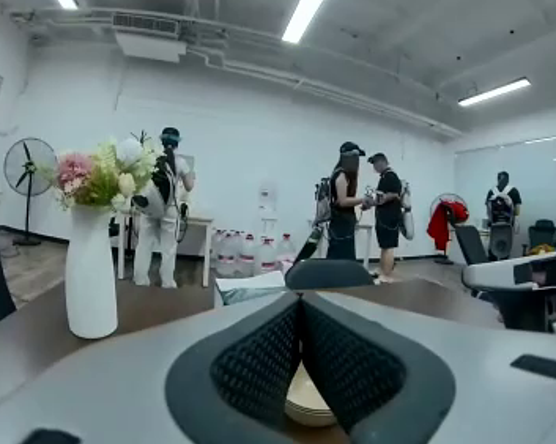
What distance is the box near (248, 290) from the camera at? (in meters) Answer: 0.502 meters, roughly.
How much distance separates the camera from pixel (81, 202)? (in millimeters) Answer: It's about 310 millimeters away.
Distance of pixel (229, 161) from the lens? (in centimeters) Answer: The camera is 303.2 centimeters from pixel (229, 161).
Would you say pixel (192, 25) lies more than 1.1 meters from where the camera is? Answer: yep
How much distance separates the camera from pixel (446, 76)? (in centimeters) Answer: Its depth is about 309.5 centimeters.
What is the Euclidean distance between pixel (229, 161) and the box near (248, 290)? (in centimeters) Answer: roughly 275.9 centimeters
